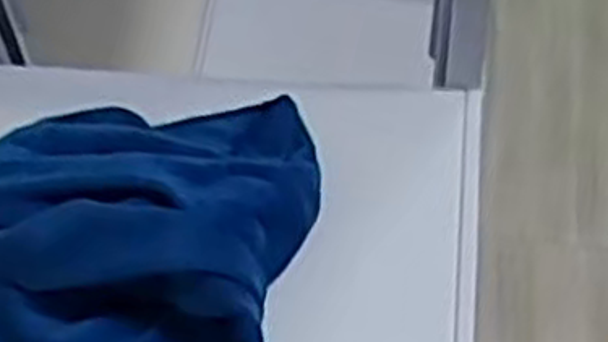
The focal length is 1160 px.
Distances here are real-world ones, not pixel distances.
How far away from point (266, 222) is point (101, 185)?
0.339 feet

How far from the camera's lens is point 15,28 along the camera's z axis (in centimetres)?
101.9

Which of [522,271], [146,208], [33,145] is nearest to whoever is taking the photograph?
[146,208]

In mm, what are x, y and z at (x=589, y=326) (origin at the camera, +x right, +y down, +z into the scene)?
(516, 282, 2107)

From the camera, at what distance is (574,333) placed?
6.974 ft

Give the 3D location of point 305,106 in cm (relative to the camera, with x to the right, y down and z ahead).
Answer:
(0.1, -4.5, 81.1)

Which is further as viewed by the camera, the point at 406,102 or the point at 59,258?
the point at 406,102

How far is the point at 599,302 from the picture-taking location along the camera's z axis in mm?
2107

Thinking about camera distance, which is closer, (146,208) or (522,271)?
(146,208)

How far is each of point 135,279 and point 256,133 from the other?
6.10 inches

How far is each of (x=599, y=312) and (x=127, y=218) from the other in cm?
158.1

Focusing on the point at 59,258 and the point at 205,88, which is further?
the point at 205,88

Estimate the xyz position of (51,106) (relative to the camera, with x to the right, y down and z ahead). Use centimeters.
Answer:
(-18.9, -4.8, 86.1)

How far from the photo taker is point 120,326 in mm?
696

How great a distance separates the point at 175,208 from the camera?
0.678m

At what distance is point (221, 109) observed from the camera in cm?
81.3

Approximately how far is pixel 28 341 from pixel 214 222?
5.39 inches

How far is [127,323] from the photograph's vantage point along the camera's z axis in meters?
0.701

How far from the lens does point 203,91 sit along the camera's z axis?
0.824 meters

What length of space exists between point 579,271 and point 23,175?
1.473 m

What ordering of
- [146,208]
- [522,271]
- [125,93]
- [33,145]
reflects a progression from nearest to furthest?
[146,208], [33,145], [125,93], [522,271]

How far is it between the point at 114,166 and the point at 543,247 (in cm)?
137.2

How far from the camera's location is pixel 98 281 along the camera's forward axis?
0.692 metres
